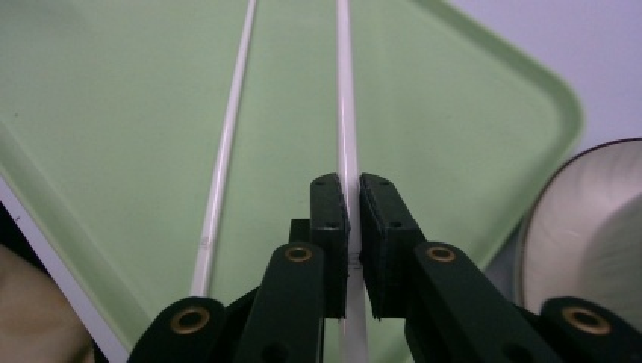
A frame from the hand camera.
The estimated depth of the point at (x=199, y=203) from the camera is 16.6 centimetres.
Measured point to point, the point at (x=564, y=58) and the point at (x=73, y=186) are 31.0 centimetres apart.
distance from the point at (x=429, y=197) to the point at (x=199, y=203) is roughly 11.9 centimetres
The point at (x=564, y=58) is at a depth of 22.3 centimetres.
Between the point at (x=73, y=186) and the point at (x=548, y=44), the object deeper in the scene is the point at (x=548, y=44).
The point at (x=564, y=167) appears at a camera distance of 15.6 centimetres.
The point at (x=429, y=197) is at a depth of 17.4 centimetres.
